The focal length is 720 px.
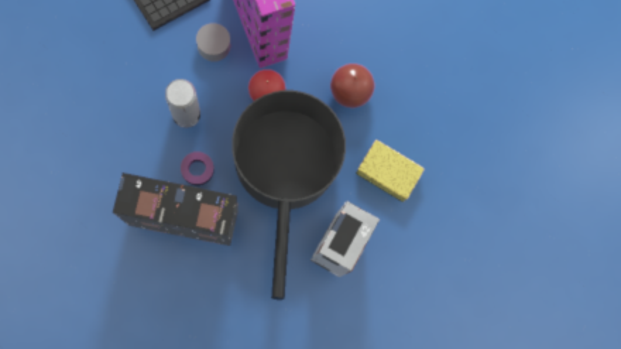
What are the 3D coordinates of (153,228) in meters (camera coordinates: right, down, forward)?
(-0.278, 0.095, 1.269)

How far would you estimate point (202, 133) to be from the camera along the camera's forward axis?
1357 millimetres

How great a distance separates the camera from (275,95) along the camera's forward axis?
1.278 meters

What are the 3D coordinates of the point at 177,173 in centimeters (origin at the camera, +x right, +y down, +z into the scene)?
(-24.9, -0.3, 133.8)

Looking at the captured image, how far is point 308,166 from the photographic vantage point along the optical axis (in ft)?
4.454

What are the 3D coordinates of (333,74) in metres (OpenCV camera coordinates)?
(0.044, -0.190, 1.356)

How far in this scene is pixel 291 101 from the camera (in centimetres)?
131.8

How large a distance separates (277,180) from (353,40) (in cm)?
32.3

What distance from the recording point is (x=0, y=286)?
1.271m

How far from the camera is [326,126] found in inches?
53.09

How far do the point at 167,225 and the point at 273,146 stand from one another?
0.279 metres

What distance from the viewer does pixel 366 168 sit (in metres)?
1.332

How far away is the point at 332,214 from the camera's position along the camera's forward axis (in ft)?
4.420

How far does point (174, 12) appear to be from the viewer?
138.5cm
